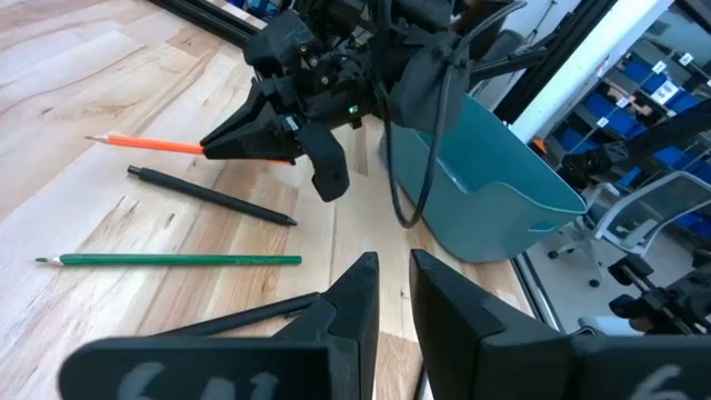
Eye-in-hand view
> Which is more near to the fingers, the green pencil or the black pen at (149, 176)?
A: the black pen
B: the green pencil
B: the green pencil
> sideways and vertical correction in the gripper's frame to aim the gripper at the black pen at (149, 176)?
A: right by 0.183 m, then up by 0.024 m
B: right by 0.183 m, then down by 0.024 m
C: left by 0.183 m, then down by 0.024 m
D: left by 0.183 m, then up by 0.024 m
C: left by 0.183 m, then down by 0.024 m
